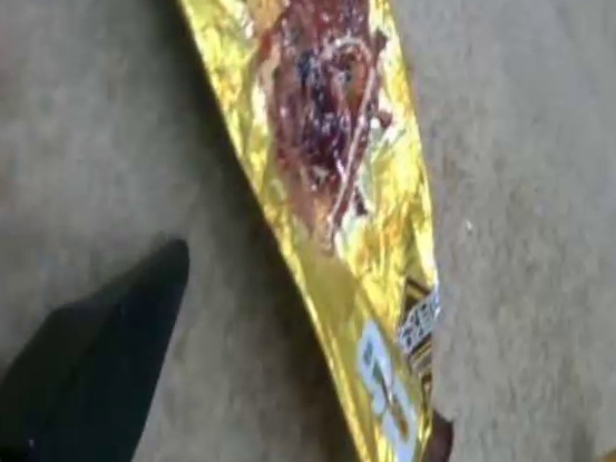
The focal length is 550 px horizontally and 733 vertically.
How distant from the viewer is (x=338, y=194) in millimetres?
141

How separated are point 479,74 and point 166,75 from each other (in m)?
0.160

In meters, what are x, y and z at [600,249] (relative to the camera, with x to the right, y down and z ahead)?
(0.204, 0.010, 0.364)

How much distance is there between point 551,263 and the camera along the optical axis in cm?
29.0

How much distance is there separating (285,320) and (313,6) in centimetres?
6.0

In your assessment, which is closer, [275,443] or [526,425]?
[275,443]

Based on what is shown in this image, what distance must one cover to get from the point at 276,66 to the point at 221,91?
0.018 metres

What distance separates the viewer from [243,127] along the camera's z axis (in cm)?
12.0

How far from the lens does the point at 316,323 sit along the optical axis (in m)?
0.125

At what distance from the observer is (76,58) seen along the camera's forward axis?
10.7cm

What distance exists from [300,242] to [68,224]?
0.048m

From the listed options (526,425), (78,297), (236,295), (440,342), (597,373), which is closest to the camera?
(78,297)

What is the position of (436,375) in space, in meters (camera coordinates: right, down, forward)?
(0.046, 0.039, 0.195)

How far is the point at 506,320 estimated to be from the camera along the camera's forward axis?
0.798ft

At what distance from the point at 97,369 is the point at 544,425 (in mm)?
240

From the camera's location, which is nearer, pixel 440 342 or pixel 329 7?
pixel 329 7

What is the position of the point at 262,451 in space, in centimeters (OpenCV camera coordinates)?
(-1.0, 3.9, 13.5)

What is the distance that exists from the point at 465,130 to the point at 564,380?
13.9cm

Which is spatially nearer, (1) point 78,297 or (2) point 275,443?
(1) point 78,297

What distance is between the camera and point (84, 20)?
4.25 inches

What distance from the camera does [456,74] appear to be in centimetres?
21.9

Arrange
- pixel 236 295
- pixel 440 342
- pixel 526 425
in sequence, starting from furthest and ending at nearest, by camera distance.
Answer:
pixel 526 425 → pixel 440 342 → pixel 236 295

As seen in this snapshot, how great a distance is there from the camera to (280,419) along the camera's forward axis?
140mm
